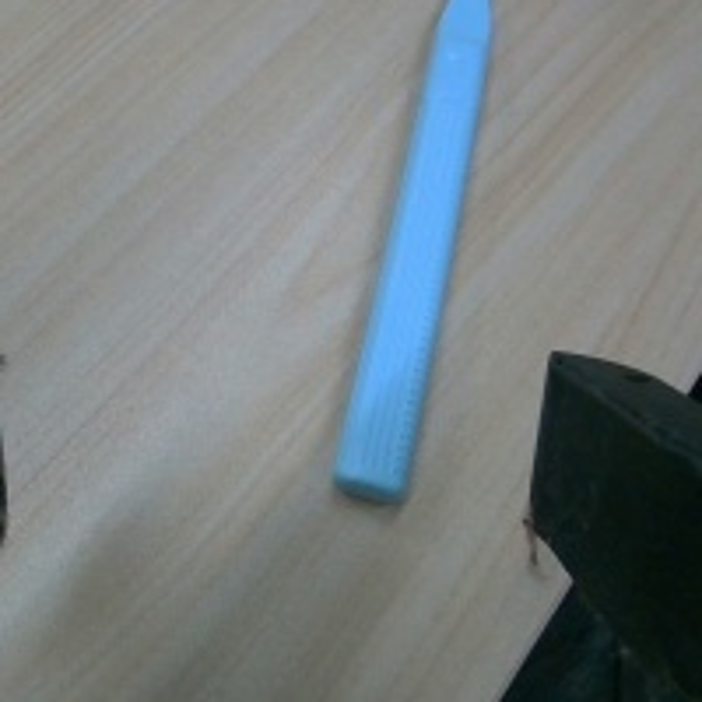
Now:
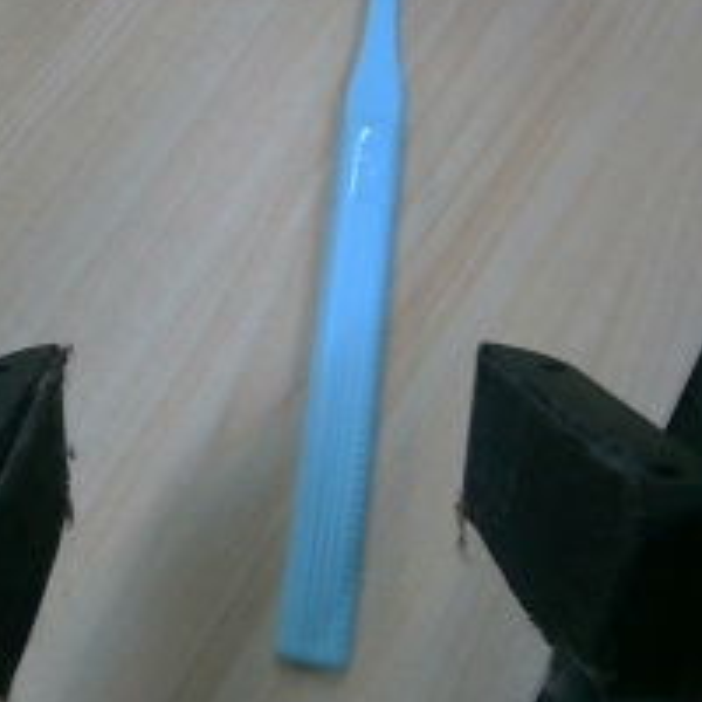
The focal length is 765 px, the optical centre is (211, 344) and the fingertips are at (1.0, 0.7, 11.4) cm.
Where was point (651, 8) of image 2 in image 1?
out of view
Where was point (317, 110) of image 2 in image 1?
[410, 36]
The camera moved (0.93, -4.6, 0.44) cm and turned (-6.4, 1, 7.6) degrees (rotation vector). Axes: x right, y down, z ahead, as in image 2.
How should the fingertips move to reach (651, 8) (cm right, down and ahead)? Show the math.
In image 1: out of view, so can't triangulate
Depth ≈ 16.6 cm
Right of the camera ≈ 9.7 cm
Down from the camera ≈ -7.4 cm
Offset = (right, down, depth) - fingertips = (9.7, -7.4, 16.6) - (1.0, 0.7, 11.4) = (8.7, -8.1, 5.2) cm
Between the fingers? no
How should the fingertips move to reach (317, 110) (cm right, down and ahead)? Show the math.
In image 1: (410, 36)
Lens distortion: small
Without the rotation = (410, 36) rotated by (6.4, -1, -7.6) degrees = (356, -91)
Shift in y = -91 - 110 = -201 px
Pixels from centre = -91 - 344 = -435 px
Depth = (focal length * move down - pixels from centre * move ahead) / shift = (765 * (-4.6) - (-435) * 0.44) / (-201) = (-3519 - (-191.4)) / (-201) = -3327.6 / (-201) = 16.6 cm
Right of the camera = (x - centre x) * depth / focal length = (317 - 211) * 16.6 / 765 = 2.3 cm
Down from the camera = (y - centre y) * depth / focal length = (110 - 344) * 16.6 / 765 = -5.1 cm
Offset = (right, down, depth) - fingertips = (2.3, -5.1, 16.6) - (1.0, 0.7, 11.4) = (1.3, -5.8, 5.2) cm
Between the fingers? no
